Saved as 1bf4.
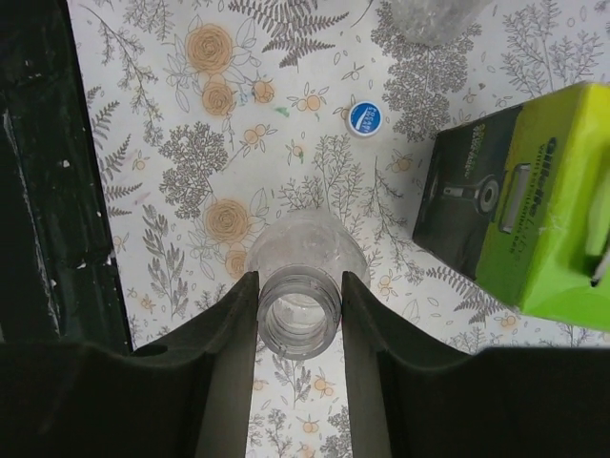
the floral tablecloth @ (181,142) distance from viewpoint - 33 cm.
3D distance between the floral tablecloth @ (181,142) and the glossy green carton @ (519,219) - 27 cm.
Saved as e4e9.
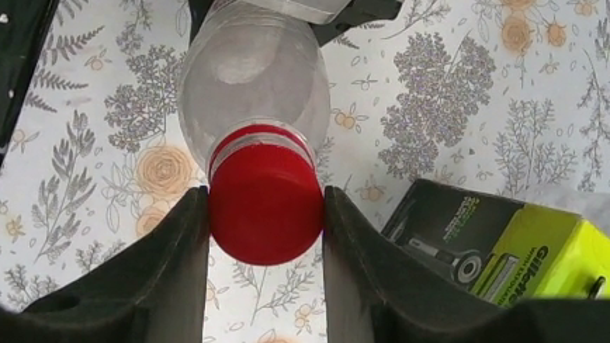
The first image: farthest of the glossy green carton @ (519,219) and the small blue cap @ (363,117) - The small blue cap.
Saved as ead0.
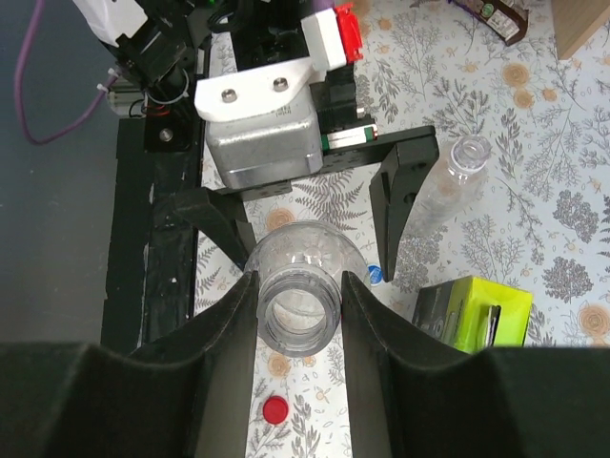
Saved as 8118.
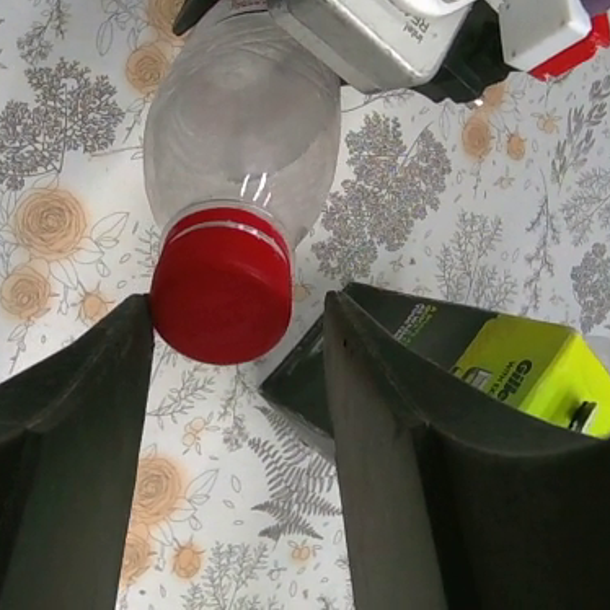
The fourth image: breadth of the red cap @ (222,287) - 3 cm.
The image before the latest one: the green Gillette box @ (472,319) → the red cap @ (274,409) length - 28 cm.
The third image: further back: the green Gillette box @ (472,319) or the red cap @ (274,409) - The red cap.
